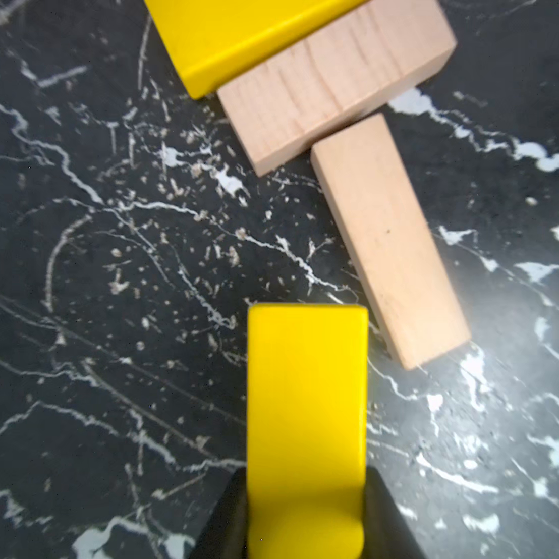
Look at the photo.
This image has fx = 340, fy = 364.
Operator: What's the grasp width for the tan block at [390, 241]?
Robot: About 27 mm, judging by the image.
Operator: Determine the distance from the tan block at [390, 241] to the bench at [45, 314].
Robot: The distance is about 121 mm.
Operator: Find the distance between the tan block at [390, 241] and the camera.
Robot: Roughly 110 mm from the viewpoint.
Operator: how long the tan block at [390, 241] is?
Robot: 75 mm end to end.
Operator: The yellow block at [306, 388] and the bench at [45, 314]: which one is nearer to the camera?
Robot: The nearer one is the yellow block.
